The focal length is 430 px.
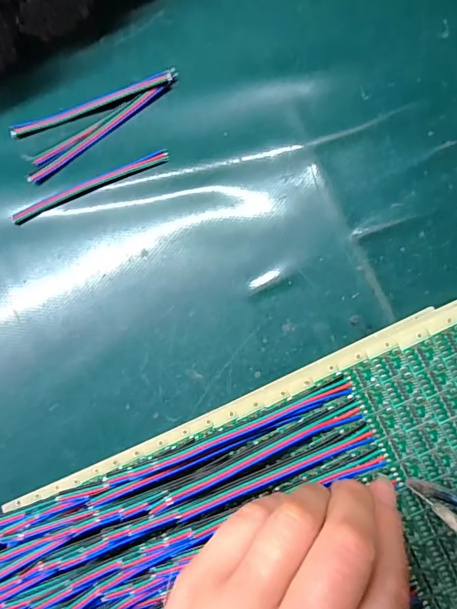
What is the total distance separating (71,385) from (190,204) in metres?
0.124

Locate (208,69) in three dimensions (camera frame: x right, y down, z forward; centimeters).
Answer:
(-1.2, -13.6, 26.3)

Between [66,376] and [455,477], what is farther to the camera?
[66,376]

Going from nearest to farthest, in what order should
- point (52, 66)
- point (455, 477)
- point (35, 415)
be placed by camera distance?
point (455, 477) → point (35, 415) → point (52, 66)

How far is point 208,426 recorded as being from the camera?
0.699 ft

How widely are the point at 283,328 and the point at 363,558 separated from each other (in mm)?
128

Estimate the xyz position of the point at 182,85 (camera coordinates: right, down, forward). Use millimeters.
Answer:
(-27, -126, 263)

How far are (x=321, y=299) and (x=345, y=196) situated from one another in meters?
0.060

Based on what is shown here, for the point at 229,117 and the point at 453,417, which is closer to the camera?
the point at 453,417

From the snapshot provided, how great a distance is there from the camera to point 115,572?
0.644ft

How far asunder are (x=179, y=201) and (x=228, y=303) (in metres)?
0.066

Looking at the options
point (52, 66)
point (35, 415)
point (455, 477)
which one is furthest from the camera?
point (52, 66)

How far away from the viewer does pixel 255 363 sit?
24.0 centimetres

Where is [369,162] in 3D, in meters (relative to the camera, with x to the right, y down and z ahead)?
(0.079, -0.079, 0.252)

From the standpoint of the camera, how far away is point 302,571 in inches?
5.38

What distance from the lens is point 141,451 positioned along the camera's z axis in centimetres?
22.0

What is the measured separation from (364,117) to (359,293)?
100 millimetres

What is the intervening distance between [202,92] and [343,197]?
102 mm

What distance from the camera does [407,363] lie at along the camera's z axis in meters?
0.197

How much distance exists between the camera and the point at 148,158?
0.257m

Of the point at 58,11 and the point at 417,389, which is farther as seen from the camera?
the point at 58,11

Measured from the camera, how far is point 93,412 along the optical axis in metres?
0.240

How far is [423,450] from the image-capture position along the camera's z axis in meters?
0.192
